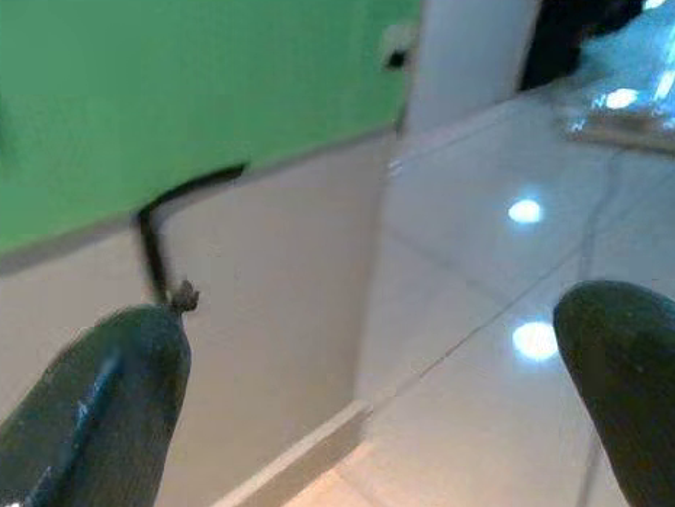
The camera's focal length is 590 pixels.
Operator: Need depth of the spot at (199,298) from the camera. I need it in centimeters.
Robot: about 48.1cm
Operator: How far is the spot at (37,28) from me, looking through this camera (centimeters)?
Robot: about 29.4cm
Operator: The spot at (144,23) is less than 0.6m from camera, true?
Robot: yes
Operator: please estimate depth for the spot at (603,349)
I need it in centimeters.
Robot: about 8.7cm
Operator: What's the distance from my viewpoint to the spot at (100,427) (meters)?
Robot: about 0.066m
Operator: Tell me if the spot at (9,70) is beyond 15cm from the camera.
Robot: yes
